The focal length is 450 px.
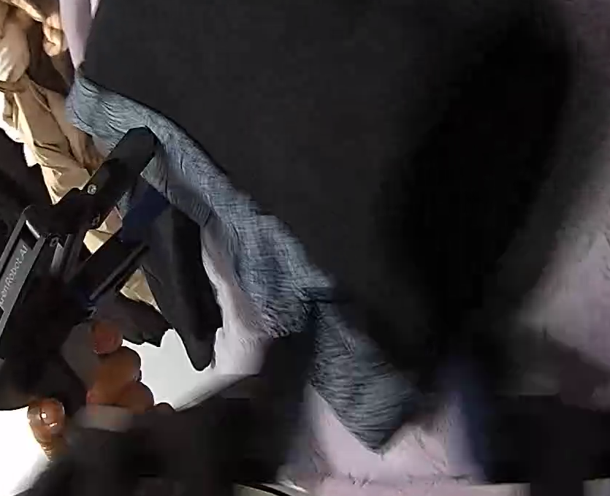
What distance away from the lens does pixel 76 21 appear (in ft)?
1.27

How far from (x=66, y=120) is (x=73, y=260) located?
0.53 m

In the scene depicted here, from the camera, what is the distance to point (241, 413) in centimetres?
8.8

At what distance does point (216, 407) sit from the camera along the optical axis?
8.7 cm

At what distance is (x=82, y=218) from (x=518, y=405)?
0.573 ft

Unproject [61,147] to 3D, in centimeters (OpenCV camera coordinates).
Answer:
(-36.7, -13.1, 59.0)

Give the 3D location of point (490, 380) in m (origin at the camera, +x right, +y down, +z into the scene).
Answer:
(0.037, 0.029, 0.086)

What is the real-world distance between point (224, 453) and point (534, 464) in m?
0.05

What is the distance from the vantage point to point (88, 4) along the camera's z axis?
0.37 meters

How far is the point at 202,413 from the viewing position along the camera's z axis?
86 millimetres

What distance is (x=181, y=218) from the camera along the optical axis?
0.863 ft

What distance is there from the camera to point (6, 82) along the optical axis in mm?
507

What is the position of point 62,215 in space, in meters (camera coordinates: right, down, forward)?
(-0.104, -0.010, 0.172)

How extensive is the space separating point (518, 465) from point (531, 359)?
0.084 feet

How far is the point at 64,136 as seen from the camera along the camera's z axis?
1.950 ft

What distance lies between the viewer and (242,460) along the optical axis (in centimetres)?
7.9
